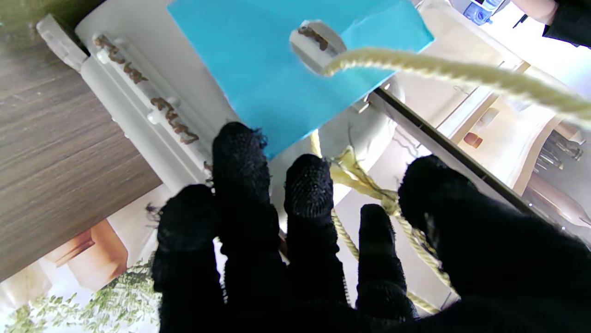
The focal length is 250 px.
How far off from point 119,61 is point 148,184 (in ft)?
1.28

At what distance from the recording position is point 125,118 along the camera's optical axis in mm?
202

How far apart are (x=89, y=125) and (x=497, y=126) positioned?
88.2cm

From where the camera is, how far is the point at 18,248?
40.2cm

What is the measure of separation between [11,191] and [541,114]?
3.803ft

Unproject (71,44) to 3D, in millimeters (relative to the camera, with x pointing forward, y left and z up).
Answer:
(218, 195, 111)

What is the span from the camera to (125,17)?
0.23 metres

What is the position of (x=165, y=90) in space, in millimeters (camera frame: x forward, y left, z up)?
(203, 103, 65)

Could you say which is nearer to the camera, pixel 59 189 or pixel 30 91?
pixel 30 91

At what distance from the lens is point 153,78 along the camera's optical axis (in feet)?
0.68

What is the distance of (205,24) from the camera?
16.2 cm

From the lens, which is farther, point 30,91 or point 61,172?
point 61,172

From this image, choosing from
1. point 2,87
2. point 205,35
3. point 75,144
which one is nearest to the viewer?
point 205,35

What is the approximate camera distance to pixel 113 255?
476mm

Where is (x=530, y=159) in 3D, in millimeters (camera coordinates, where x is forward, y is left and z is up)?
(630, -599, 28)

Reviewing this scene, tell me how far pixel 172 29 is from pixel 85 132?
23.8 cm

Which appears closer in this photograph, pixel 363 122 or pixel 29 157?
pixel 363 122

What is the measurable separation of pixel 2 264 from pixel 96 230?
132 millimetres

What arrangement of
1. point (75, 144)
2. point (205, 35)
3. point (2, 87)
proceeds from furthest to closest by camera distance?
1. point (75, 144)
2. point (2, 87)
3. point (205, 35)

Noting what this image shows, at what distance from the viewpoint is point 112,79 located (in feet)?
0.69

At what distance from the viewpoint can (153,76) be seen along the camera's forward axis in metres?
0.21

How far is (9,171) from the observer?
0.31 metres

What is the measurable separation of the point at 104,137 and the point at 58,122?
6.9 cm
